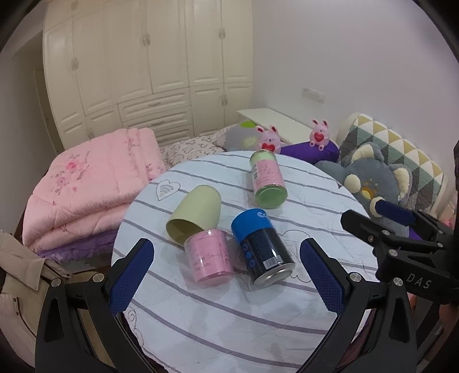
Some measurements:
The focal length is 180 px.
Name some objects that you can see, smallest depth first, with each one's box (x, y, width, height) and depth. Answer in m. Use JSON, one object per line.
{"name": "black and blue can", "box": [232, 209, 63, 78], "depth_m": 0.208}
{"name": "pink cylindrical container", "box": [184, 229, 49, 56], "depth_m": 0.225}
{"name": "light green cup", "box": [166, 185, 55, 60], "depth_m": 0.273}
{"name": "pink and green can", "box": [250, 149, 38, 60], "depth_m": 0.329}
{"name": "pink rabbit toy", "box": [256, 125, 26, 29], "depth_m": 0.716}
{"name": "purple pillow", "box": [280, 141, 59, 24], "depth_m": 0.818}
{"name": "pink rabbit toy", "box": [310, 119, 20, 32], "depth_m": 0.824}

